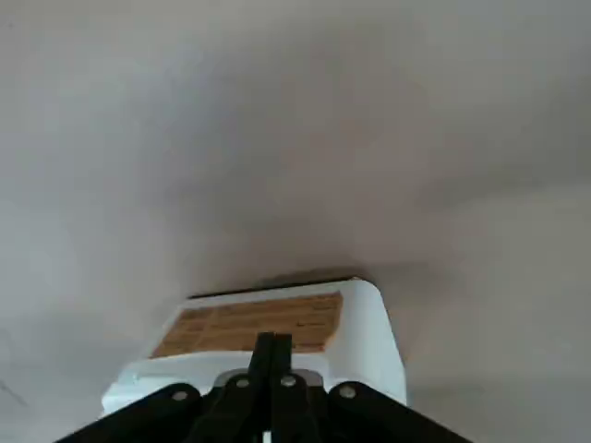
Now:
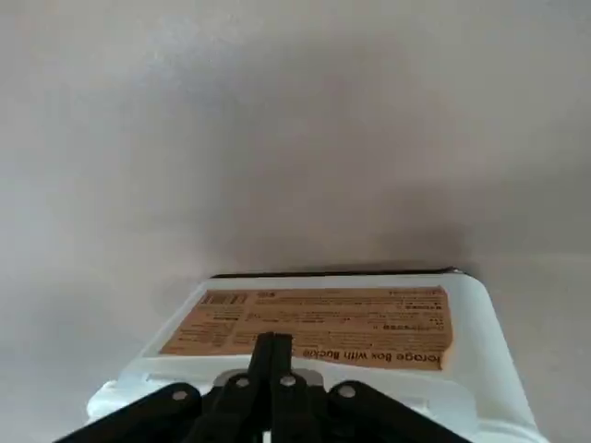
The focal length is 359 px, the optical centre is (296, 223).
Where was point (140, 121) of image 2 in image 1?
[114, 194]
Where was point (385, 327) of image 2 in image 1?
[297, 325]
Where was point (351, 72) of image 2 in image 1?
[248, 153]
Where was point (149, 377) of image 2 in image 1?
[139, 376]
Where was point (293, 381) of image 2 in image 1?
on the gripper
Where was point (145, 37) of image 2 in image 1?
[107, 140]
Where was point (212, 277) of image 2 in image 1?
[187, 298]
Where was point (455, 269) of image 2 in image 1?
[354, 276]
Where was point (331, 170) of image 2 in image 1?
[252, 216]
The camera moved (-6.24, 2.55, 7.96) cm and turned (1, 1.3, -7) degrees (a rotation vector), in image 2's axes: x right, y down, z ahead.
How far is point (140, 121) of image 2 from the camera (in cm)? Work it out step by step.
Same point in image 1: (114, 194)
Lens distortion: small
With the camera's turn undone = (114, 194) rotated by (-1, -1.3, 7) degrees = (109, 177)
Shift in y = 177 − 121 = 56 px
Pixels from centre = 177 − 223 = -46 px
Depth = (focal length × move down − pixels from centre × move ahead) / shift = (359 × 2.55 − (-46) × 7.96) / 56 = (915.45 − (-366.16)) / 56 = 1281.61 / 56 = 22.9 cm
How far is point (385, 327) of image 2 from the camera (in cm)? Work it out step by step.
Same point in image 1: (297, 325)
Lens distortion: small
With the camera's turn undone = (297, 325) rotated by (-1, -1.3, 7) degrees = (276, 331)
Shift in x = 276 − 385 = -109 px
Pixels from centre = 276 − 296 = -20 px
Depth = (focal length × move right − pixels from centre × move ahead) / shift = (359 × (-6.24) − (-20) × 7.96) / (-109) = (-2240.16 − (-159.2)) / (-109) = -2080.96 / (-109) = 19.1 cm
